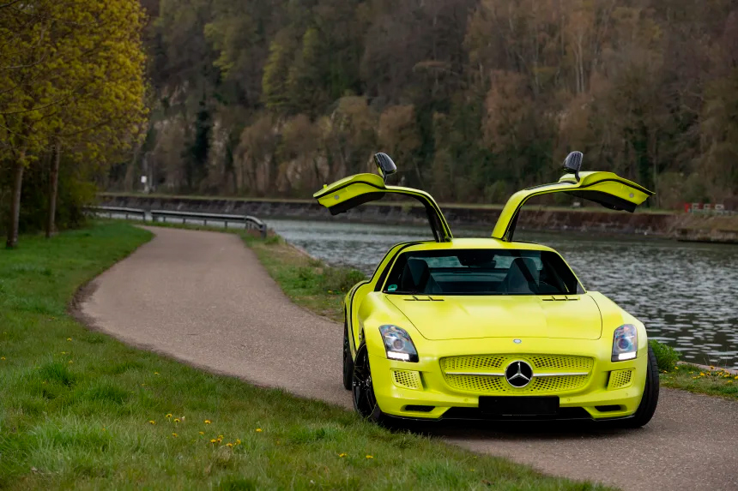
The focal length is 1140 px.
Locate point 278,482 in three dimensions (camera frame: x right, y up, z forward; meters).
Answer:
(-0.52, -1.37, 6.56)

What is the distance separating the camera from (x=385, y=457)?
7.50 m

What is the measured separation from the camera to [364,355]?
9.41 metres

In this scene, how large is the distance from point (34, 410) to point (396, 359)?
282 centimetres

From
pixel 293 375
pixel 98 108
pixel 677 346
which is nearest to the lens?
pixel 293 375

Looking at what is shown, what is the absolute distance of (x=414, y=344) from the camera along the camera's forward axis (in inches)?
351

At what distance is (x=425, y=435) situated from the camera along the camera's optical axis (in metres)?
8.98

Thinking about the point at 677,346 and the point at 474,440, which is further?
the point at 677,346

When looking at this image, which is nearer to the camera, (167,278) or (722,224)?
(167,278)

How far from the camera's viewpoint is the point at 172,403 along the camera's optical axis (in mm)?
9438

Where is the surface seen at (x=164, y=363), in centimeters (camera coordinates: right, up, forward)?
(-224, -130, 1245)

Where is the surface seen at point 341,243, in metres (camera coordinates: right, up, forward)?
(-1.58, 0.10, 64.56)

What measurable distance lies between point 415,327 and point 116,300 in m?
14.3

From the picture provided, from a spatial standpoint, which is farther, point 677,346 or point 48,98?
point 48,98

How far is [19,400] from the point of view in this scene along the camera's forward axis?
896cm

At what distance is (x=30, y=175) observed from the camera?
4453 cm

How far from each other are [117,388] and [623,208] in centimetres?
506

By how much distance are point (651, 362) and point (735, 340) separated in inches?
577

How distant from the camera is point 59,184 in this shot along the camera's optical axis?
48.9 m

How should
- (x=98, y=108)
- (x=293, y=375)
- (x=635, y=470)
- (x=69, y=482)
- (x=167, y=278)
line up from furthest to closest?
(x=98, y=108)
(x=167, y=278)
(x=293, y=375)
(x=635, y=470)
(x=69, y=482)

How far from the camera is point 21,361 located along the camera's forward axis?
11.8m

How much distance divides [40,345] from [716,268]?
40999 mm

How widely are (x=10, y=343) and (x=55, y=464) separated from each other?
24.2 feet
